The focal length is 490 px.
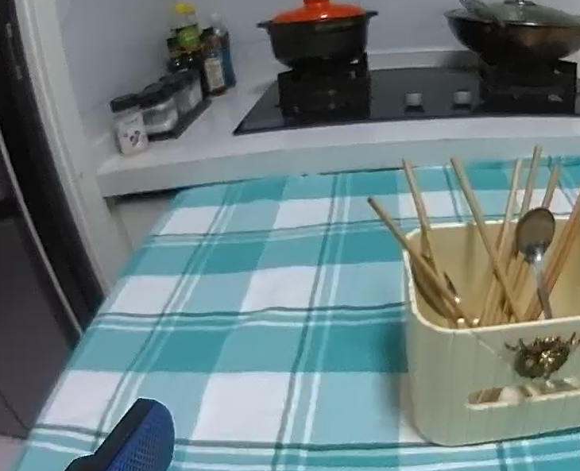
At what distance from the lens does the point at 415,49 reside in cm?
118.8

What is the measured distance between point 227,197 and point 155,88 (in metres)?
0.324

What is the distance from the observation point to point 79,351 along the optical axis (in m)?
0.509

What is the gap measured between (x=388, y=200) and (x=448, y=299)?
332 millimetres

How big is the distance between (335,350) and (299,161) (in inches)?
15.69

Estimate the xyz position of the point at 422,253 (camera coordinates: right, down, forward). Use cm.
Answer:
(10.2, 1.4, 36.9)

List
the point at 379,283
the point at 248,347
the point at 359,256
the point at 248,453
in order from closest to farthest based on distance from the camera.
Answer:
the point at 248,453
the point at 248,347
the point at 379,283
the point at 359,256

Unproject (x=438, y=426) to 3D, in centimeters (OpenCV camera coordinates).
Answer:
(10.4, 13.8, 32.3)

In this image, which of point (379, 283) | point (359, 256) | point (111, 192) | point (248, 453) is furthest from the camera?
point (111, 192)

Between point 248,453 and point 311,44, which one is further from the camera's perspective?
point 311,44

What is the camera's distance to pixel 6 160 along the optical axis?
2.536 ft

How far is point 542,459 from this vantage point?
300 mm

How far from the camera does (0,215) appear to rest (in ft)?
2.815

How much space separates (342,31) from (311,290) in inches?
23.04

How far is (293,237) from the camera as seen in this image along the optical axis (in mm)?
636

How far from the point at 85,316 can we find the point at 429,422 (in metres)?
0.799

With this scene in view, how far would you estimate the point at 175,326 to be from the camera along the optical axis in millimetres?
520

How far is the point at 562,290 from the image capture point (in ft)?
1.207

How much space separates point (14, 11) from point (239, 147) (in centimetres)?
45.7

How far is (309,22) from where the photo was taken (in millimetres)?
874

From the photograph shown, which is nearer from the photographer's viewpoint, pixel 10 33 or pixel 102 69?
pixel 10 33

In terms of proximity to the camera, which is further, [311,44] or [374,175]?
[311,44]

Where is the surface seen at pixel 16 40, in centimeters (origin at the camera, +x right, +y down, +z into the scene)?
(-45.1, -31.3, 65.7)
